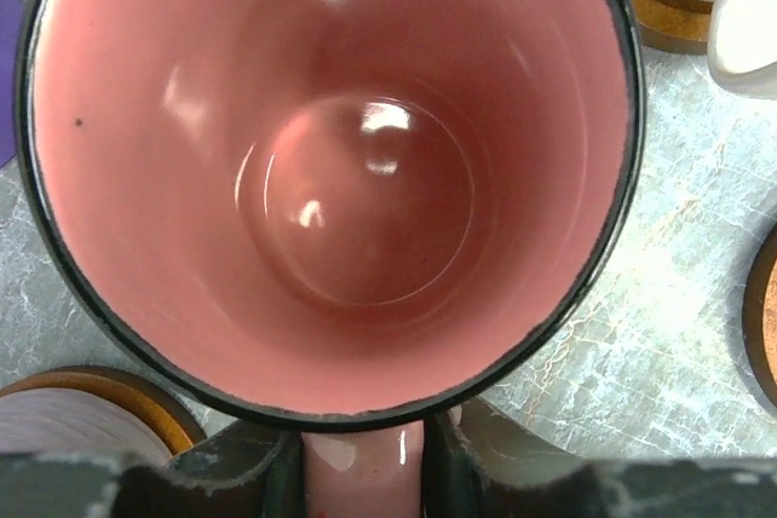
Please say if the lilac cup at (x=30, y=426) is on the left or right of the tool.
Left
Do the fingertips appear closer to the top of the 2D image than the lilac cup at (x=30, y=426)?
Yes
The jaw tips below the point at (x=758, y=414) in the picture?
No
